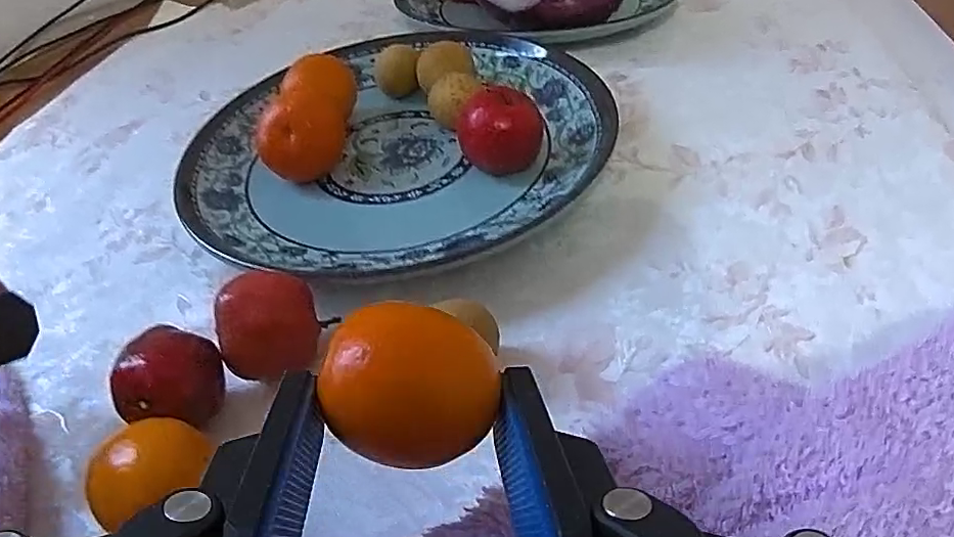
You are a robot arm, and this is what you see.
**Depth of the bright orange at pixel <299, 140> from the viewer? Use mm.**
230 mm

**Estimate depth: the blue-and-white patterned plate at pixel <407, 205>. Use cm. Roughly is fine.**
22 cm

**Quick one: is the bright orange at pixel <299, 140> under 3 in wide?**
yes

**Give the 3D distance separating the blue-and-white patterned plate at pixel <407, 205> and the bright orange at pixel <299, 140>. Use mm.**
47 mm

